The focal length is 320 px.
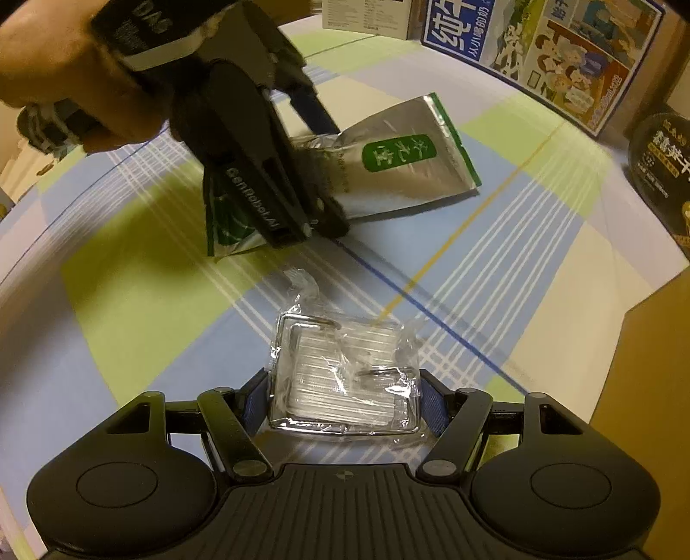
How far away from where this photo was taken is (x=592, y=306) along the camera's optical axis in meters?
0.19

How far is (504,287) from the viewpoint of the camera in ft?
0.63

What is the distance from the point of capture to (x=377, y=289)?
7.53 inches

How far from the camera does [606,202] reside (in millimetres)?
234

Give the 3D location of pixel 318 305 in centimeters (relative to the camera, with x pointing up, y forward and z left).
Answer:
(-0.4, 18.3, 1.4)

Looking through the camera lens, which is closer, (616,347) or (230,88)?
(230,88)

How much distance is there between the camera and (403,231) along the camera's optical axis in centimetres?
20.9

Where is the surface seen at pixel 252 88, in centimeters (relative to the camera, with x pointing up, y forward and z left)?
(8.9, 11.3, 3.9)

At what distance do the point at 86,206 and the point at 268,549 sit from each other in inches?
12.51

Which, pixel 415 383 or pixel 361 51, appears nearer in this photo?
pixel 415 383

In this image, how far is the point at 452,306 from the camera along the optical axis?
187 mm

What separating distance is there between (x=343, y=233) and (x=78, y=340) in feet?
0.66

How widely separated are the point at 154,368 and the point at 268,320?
76 millimetres

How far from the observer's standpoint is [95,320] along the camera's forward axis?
0.577 ft

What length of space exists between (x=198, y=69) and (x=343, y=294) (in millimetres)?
141

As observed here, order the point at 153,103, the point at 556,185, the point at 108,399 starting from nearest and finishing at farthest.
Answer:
the point at 153,103
the point at 108,399
the point at 556,185

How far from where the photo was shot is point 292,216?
0.436 ft
